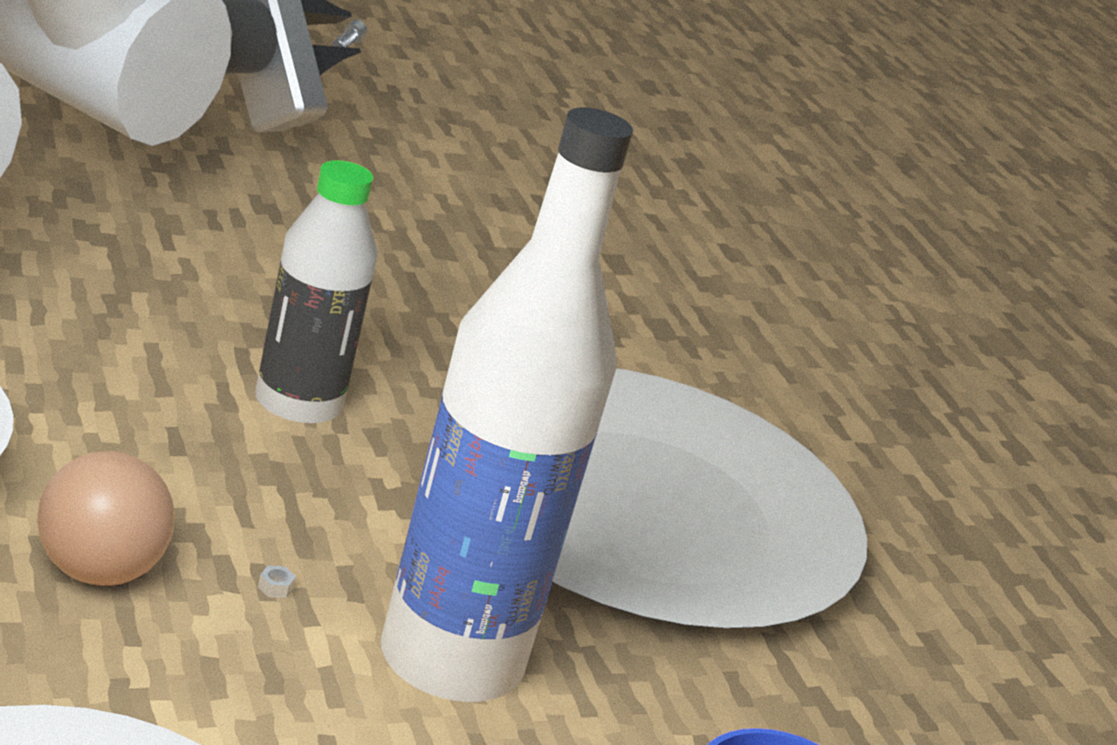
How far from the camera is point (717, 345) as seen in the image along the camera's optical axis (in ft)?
4.443

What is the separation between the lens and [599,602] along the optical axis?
1054 mm

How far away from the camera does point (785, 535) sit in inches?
45.17

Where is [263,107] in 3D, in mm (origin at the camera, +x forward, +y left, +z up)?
(1367, 211, 189)

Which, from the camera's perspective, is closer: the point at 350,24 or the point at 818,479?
the point at 818,479

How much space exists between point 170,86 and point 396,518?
0.350m

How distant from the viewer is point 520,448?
879 millimetres

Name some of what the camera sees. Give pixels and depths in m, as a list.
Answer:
- plate [706, 514]: 1.151 m
- bolt [352, 34]: 1.444 m

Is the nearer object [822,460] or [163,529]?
[163,529]

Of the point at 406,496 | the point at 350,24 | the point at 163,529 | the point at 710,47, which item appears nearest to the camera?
the point at 163,529

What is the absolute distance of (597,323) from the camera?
872mm

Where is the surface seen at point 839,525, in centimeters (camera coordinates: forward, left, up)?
(115.5, -16.9, -9.2)

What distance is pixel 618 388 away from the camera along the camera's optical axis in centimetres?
123.5

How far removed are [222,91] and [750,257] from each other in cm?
43.9

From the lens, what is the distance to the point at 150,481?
943 millimetres

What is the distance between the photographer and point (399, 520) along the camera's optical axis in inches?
42.30

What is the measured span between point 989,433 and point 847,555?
0.259 metres

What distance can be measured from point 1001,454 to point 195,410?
21.82 inches
